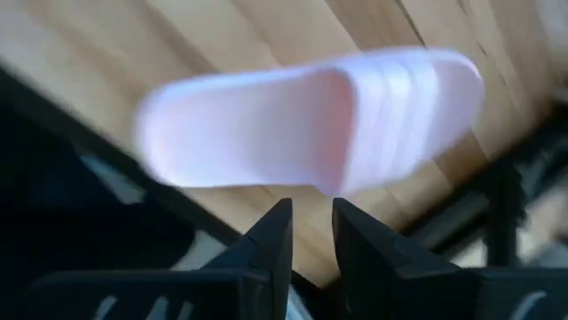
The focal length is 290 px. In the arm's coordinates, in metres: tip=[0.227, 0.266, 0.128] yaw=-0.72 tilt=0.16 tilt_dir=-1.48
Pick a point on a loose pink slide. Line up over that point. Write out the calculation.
Loose pink slide: at (311, 120)
Spot straight below the gripper: (284, 116)
Offset right in the image ≈ 0.018 m
Offset up in the image ≈ -0.002 m
Image right, in the arm's axes = (cos(yaw), sin(yaw)) = (cos(-0.72), sin(-0.72)) = (0.752, -0.659)
Image up, in the arm's axes = (-sin(yaw), cos(yaw)) = (0.659, 0.752)
Move = offset right × image right + offset up × image up = 0.018 × (0.752, -0.659) + (-0.002) × (0.659, 0.752) = (0.012, -0.013) m
Goal = tip + move = (0.227, 0.266) + (0.012, -0.013) = (0.239, 0.253) m
Distance to move = √(0.012² + (-0.013)²) = 0.018 m
Lined up already (within 0.02 m)? 0.018 < 0.02, so yes
